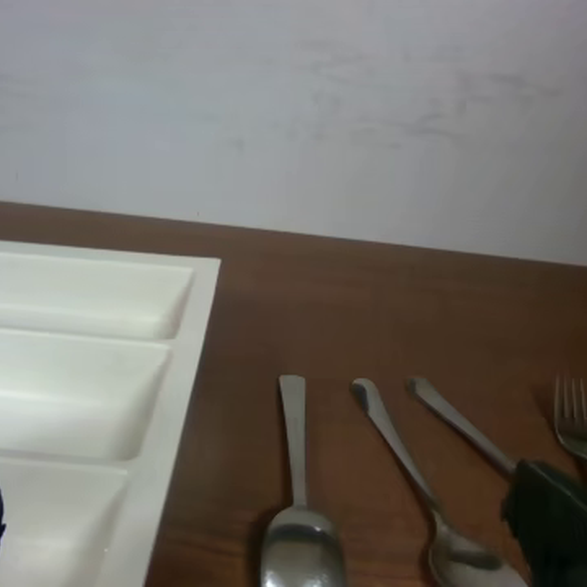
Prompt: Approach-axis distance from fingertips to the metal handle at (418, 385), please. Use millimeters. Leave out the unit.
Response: 256

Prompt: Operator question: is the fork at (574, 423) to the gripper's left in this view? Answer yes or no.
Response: No

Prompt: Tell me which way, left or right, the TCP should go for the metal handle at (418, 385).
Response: right

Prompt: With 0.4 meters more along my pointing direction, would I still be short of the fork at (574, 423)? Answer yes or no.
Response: No

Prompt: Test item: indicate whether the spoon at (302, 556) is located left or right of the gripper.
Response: right

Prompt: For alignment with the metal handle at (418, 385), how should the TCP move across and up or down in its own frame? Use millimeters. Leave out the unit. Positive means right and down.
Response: (121, 155)

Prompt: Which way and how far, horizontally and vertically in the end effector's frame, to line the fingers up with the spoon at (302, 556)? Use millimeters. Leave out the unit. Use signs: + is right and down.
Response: (24, 157)

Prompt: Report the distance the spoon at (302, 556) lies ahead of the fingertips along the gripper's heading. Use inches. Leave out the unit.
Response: 4.4

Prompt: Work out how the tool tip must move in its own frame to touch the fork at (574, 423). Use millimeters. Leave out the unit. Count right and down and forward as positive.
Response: (222, 164, 224)

